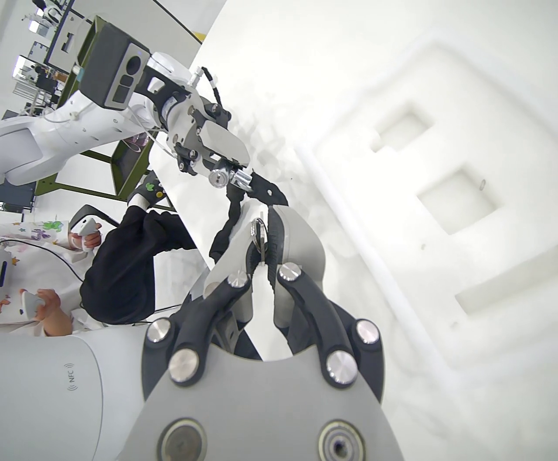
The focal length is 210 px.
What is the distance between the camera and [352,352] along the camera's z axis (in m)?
0.060

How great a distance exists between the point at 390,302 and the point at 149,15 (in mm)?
2018

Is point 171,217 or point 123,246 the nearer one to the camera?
point 123,246

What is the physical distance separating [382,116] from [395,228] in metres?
0.127

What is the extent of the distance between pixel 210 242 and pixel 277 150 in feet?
0.734

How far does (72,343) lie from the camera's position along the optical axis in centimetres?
29.7

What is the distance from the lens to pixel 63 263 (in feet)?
2.176

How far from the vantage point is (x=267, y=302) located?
332mm

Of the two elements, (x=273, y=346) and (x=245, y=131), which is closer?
(x=273, y=346)

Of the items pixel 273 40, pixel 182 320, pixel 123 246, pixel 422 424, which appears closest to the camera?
pixel 182 320

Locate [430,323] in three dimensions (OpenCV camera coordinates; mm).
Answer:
(147, 97, 185)

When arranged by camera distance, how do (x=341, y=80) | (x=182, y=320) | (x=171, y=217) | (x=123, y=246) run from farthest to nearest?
(x=171, y=217), (x=123, y=246), (x=341, y=80), (x=182, y=320)

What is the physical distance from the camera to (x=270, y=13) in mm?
392

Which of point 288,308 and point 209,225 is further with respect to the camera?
point 209,225

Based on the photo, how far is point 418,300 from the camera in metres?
0.192

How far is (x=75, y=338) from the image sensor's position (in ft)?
1.028

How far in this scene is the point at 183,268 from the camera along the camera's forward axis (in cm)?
155.2

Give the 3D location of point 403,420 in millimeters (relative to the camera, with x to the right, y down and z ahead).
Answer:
(147, 226, 211)

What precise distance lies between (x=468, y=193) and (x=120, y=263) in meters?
0.684

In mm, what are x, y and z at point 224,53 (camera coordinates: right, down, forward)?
(-114, -382, 467)

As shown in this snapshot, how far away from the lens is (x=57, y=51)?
1163 millimetres

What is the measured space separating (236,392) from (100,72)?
257 millimetres

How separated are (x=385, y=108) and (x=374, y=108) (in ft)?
0.038
